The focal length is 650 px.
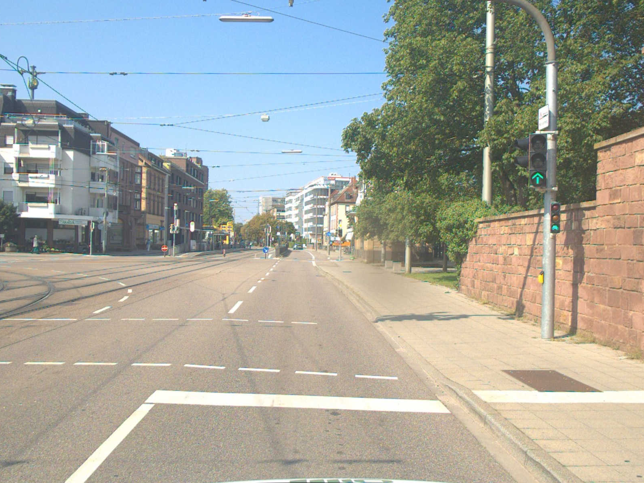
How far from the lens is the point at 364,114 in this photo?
21799mm

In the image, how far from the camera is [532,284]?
1319 cm

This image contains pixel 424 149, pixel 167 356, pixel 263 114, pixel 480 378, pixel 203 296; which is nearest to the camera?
pixel 480 378

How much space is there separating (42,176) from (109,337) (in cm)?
5925

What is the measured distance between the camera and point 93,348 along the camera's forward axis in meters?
9.09

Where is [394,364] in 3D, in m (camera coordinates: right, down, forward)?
(0.95, 1.55, 8.60)

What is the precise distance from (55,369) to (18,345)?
2.29 metres

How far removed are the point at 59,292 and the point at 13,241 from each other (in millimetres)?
51728

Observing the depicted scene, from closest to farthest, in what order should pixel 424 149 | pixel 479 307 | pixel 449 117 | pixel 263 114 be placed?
pixel 479 307
pixel 449 117
pixel 424 149
pixel 263 114

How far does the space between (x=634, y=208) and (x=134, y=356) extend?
7117 mm

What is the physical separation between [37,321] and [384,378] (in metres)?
7.74

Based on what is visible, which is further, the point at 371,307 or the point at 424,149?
the point at 424,149

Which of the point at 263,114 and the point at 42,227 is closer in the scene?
the point at 263,114

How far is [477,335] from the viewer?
11.1 metres

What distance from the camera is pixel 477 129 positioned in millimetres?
22891

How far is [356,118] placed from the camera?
2391 centimetres

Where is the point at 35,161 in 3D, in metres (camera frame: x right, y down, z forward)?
(-29.22, -7.80, 65.63)

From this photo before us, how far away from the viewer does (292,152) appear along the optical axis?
177 ft

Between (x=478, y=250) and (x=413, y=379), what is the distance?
10088mm

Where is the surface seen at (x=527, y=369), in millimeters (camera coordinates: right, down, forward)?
(2447, 1454, 7803)

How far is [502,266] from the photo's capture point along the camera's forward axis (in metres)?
15.1

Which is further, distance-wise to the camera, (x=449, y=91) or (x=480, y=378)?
(x=449, y=91)

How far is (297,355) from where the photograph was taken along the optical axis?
8.99m
